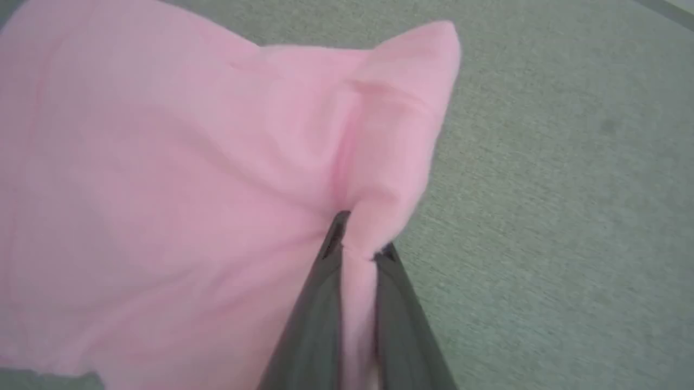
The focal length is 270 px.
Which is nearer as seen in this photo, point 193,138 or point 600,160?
point 193,138

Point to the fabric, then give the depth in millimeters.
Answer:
(190, 179), 115 millimeters

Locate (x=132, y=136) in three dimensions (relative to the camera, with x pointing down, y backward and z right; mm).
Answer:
(-26, -115, -94)

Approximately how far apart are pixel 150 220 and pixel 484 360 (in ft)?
0.488

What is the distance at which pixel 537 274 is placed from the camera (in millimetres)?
120

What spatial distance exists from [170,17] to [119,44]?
2.9cm

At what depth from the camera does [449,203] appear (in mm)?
127

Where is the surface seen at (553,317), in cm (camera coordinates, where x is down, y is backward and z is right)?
(5.4, -11.5, 9.1)

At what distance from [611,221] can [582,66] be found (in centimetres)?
9.8

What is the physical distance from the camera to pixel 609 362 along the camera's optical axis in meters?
0.111

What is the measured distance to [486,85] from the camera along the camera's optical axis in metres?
0.148

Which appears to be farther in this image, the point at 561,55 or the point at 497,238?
the point at 561,55

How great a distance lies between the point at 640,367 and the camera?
0.363ft

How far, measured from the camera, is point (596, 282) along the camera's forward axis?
0.394 feet

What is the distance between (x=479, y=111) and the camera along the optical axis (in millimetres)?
143

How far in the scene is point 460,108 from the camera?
0.467ft

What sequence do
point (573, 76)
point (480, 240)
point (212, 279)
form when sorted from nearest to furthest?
point (212, 279), point (480, 240), point (573, 76)

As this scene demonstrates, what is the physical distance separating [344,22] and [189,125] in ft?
0.344
